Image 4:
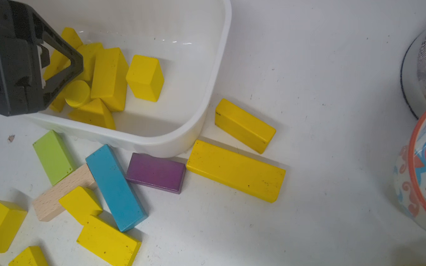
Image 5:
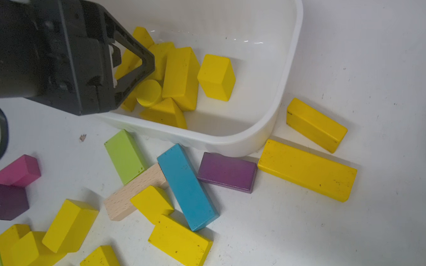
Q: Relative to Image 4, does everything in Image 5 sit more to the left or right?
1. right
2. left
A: 1
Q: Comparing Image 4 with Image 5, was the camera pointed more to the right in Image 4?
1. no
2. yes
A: 2
